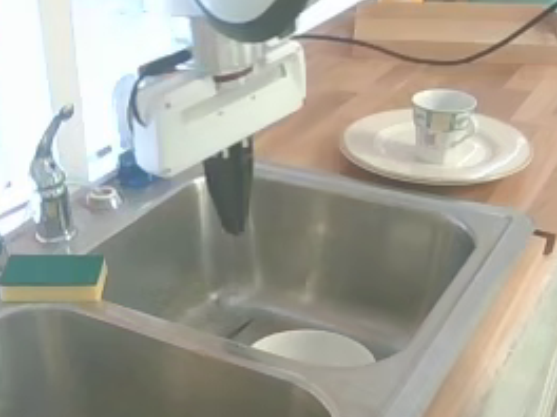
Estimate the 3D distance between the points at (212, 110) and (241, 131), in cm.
4.7
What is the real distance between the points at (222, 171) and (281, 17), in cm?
22.4
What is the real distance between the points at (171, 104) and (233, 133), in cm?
8.5
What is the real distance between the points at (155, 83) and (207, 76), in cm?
5.1
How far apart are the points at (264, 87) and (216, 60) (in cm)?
8.7
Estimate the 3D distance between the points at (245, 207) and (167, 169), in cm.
12.7
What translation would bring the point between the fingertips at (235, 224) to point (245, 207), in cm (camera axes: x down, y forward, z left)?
-1.5, -1.4, -1.0
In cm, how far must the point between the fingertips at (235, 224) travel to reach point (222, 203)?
3.4
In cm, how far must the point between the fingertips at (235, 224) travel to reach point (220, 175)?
6.8
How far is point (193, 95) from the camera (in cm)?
71.5
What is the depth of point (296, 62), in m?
0.791
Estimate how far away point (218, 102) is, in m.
0.744
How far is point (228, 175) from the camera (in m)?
0.792
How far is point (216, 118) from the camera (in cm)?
74.5
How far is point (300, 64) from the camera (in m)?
0.795
